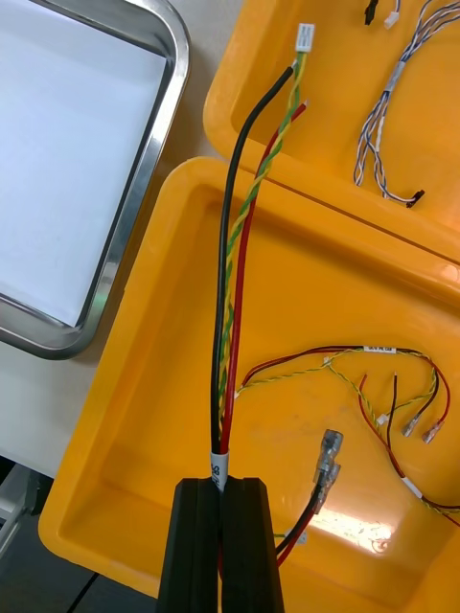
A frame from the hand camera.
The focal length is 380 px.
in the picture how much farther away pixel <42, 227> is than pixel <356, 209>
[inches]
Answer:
3.2 in
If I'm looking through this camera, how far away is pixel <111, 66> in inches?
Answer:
10.4 in
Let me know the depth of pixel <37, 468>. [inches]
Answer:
13.7 in
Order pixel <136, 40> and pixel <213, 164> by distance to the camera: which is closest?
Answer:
Pixel <213, 164>
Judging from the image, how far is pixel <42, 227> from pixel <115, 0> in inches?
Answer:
6.3 in
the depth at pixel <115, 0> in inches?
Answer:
9.2 in
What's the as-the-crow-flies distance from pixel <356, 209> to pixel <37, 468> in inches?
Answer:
13.8 in
